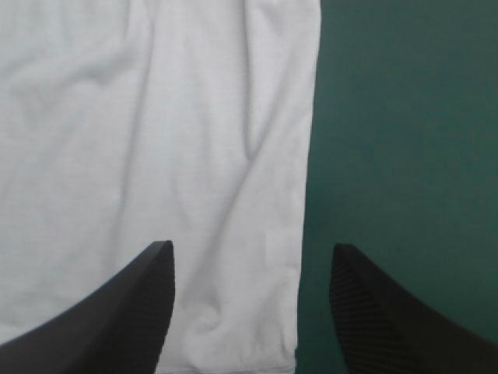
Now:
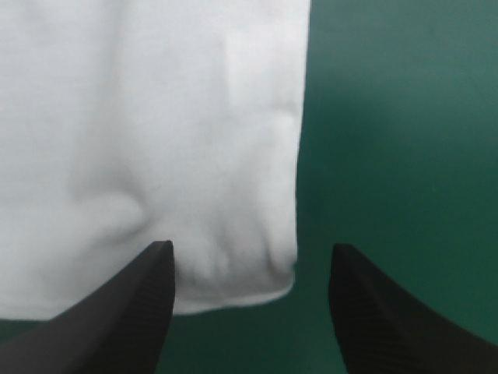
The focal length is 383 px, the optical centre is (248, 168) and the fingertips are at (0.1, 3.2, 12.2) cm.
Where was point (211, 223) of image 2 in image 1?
[252, 325]
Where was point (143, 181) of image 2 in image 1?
[221, 297]
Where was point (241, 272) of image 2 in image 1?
[267, 352]
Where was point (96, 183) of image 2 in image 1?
[196, 297]
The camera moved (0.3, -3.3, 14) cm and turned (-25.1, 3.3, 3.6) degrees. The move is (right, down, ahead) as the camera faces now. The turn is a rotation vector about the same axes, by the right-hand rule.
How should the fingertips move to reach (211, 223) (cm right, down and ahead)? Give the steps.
Same point in image 1: (252, 325)
Lens distortion: small
Without the rotation = (252, 325) rotated by (25.1, -3.3, -3.6) degrees = (234, 149)
Shift in y = 149 - 223 = -74 px
Pixels from centre = 149 - 168 = -19 px
Depth = (focal length * move down - pixels from centre * move ahead) / shift = (383 * (-3.3) - (-19) * 14) / (-74) = (-1263.9 - (-266)) / (-74) = -997.9 / (-74) = 13.5 cm
Right of the camera = (x - centre x) * depth / focal length = (211 - 248) * 13.5 / 383 = -1.3 cm
Down from the camera = (y - centre y) * depth / focal length = (223 - 168) * 13.5 / 383 = 1.9 cm
Offset = (right, down, depth) - fingertips = (-1.3, 1.9, 13.5) - (0.1, 3.2, 12.2) = (-1.4, -1.3, 1.3) cm
Between the fingers? no
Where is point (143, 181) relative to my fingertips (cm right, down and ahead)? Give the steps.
Same point in image 1: (221, 297)
Lens distortion: small
Without the rotation = (221, 297) rotated by (25.1, -3.3, -3.6) degrees = (203, 127)
Shift in x = 203 - 143 = 60 px
Pixels from centre = 203 - 248 = -45 px
Depth = (focal length * move right - pixels from centre * move ahead) / shift = (383 * 0.3 - (-45) * 14) / 60 = (114.9 - (-630)) / 60 = 744.9 / 60 = 12.4 cm
Right of the camera = (x - centre x) * depth / focal length = (143 - 248) * 12.4 / 383 = -3.4 cm
Down from the camera = (y - centre y) * depth / focal length = (181 - 168) * 12.4 / 383 = 0.4 cm
Offset = (right, down, depth) - fingertips = (-3.4, 0.4, 12.4) - (0.1, 3.2, 12.2) = (-3.5, -2.8, 0.2) cm
Between the fingers? no
